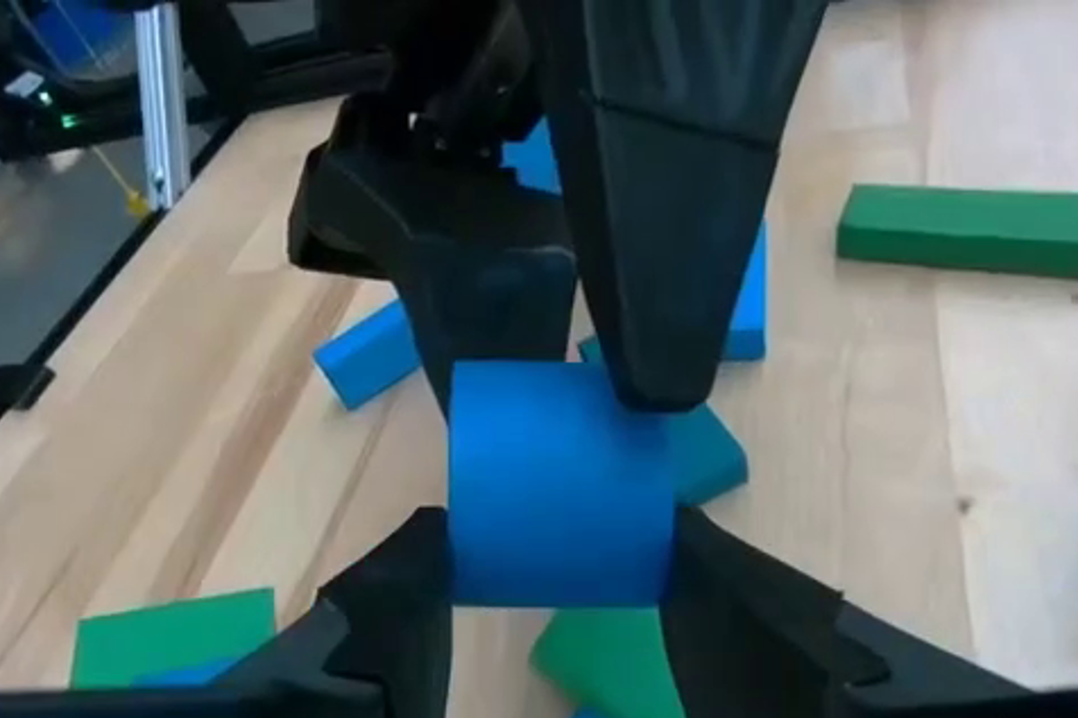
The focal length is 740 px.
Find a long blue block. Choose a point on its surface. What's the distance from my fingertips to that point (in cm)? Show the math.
Where the fingertips would meet: at (564, 537), depth ≈ 10.9 cm
Long blue block: at (368, 359), depth ≈ 28.3 cm
Forward = object depth - fingertip depth = 28.3 - 10.9 = 17.4 cm
Right of the fingertips ≈ -5.9 cm
Down from the fingertips ≈ -3.9 cm
Straight-line distance = √(forward² + right² + down²) = √(17.4² + (-5.9)² + (-3.9)²) = 18.8 cm
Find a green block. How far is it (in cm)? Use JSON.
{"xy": [1027, 234], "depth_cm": 22.7}
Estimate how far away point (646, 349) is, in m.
0.088
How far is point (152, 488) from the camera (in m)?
0.302
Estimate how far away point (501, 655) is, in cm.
20.8
